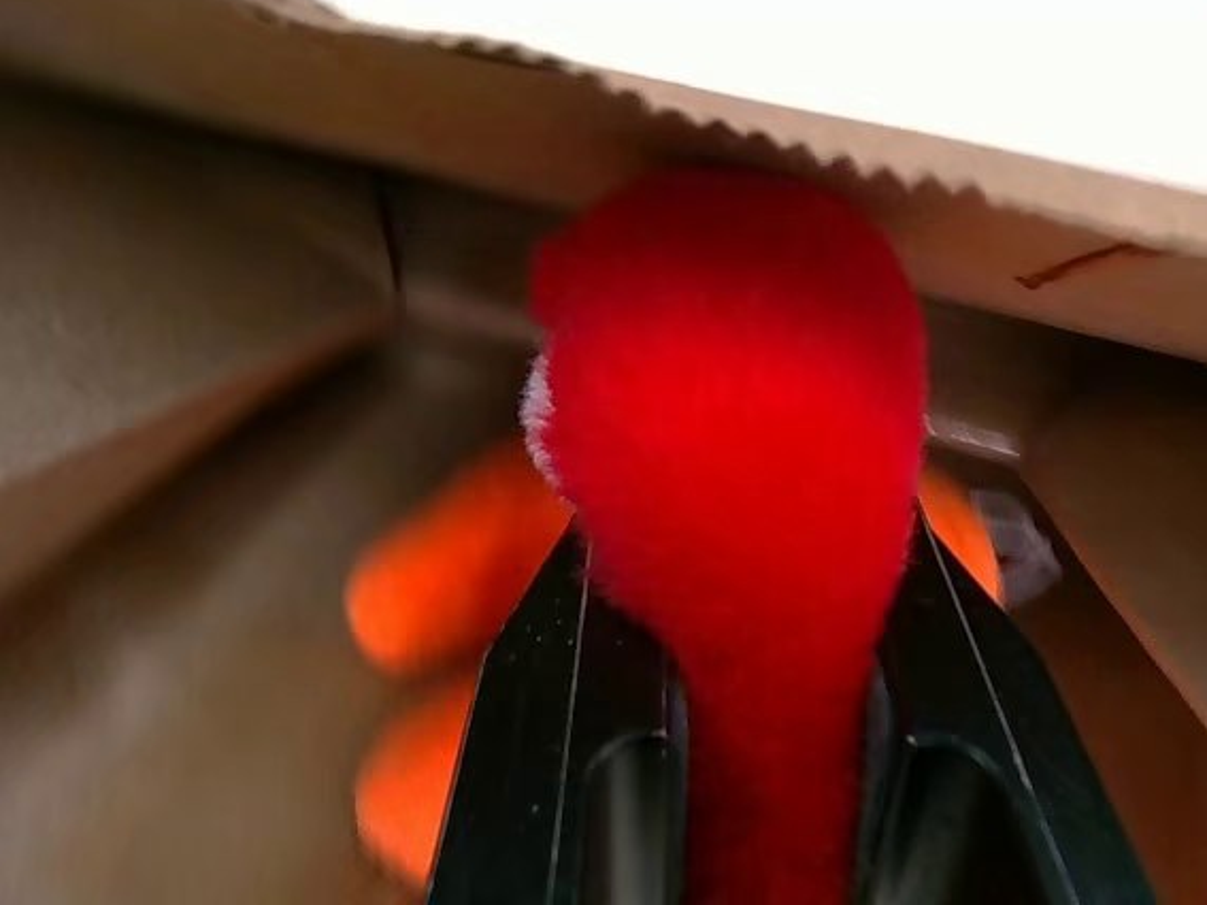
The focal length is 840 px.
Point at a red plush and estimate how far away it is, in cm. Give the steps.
Location: (733, 437)
Edges: (577, 525), (907, 553)
Size in pixels = sqrt((907 - 577)**2 + (553 - 525)**2) = 331 px
True size ~ 2.5 cm
Depth = focal length * true size / size in pixels = 840 * 2.5 / 331 = 6.3 cm
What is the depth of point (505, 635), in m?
0.064
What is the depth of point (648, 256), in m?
0.066
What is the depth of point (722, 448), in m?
0.058
